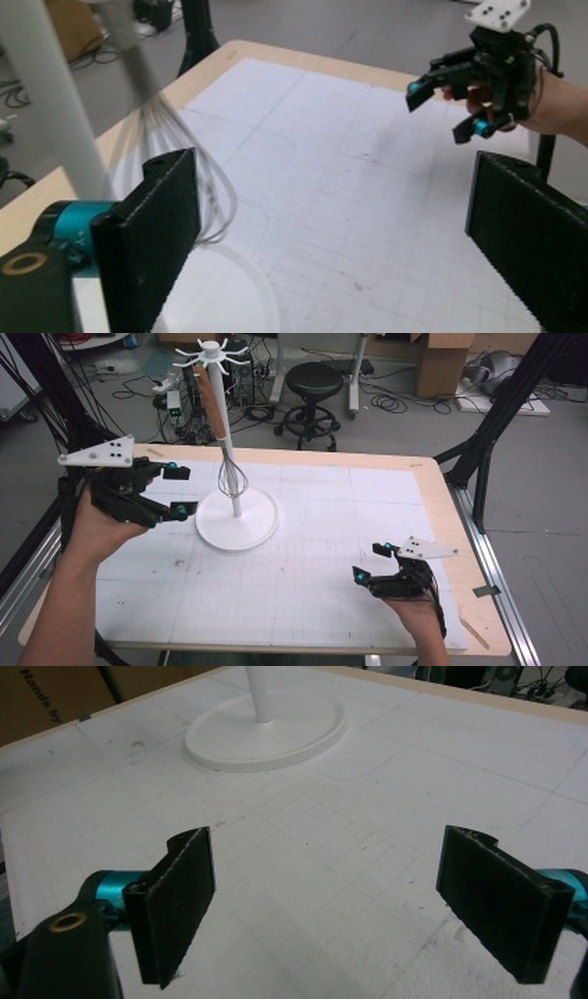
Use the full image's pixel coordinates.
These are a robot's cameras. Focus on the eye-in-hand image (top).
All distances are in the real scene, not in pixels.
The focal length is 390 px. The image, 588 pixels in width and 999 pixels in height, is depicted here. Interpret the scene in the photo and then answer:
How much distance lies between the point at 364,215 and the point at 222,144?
0.222 meters

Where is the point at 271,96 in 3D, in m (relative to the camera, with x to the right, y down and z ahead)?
(-0.037, -0.117, 0.638)

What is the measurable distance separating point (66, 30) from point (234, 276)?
210.0cm

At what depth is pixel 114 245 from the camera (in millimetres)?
68

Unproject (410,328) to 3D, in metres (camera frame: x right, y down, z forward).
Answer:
(0.104, 0.146, 0.348)

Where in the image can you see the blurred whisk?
(160, 136)

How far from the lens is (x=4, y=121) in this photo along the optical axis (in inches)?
60.01

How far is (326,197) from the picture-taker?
0.469 meters

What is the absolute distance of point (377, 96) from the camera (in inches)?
25.47

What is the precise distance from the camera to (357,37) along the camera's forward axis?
2484 mm

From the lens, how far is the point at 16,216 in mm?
436

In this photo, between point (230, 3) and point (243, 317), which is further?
point (230, 3)

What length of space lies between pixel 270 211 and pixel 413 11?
2.901 metres

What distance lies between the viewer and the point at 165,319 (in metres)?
0.337

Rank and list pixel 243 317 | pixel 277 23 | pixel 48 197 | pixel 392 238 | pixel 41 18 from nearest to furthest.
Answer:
pixel 41 18
pixel 243 317
pixel 392 238
pixel 48 197
pixel 277 23

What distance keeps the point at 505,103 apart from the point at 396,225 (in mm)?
173

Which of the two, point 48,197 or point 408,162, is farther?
point 408,162

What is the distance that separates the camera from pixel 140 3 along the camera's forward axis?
7.547ft
